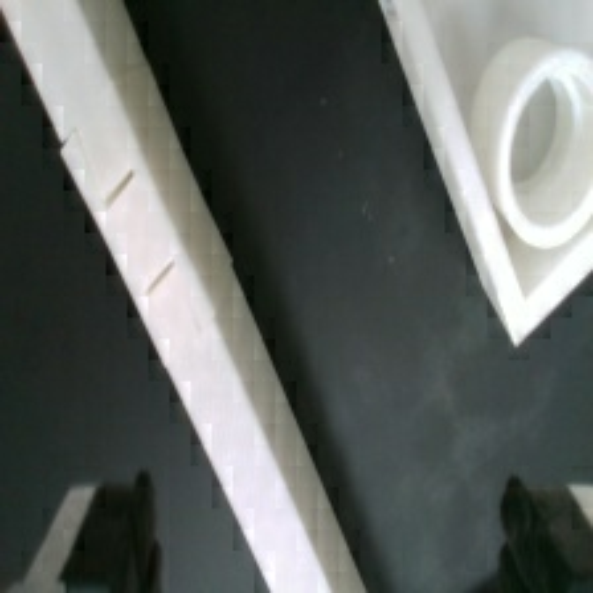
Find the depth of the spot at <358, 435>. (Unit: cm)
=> about 17.7 centimeters
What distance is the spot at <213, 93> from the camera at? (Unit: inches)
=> about 5.9 inches
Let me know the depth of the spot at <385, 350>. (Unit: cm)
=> about 16.9 centimeters
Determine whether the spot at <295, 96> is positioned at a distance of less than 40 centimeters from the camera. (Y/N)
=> Y
